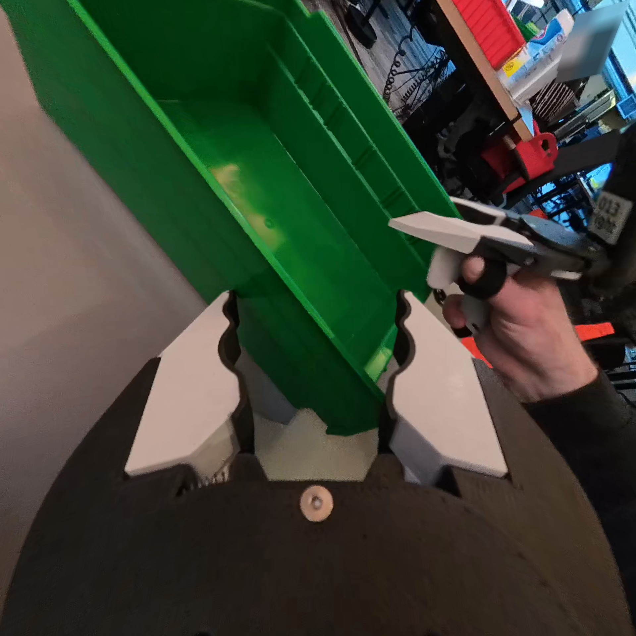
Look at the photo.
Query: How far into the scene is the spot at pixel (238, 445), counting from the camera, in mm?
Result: 73 millimetres
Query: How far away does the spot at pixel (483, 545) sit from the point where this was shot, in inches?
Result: 1.7 inches
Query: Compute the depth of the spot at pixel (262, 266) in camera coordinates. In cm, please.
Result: 11.3 centimetres
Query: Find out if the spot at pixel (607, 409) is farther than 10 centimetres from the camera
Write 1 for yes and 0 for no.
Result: 1
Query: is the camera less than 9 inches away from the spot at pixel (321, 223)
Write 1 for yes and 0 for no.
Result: 0
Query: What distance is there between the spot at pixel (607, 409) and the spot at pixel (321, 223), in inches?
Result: 11.8 inches
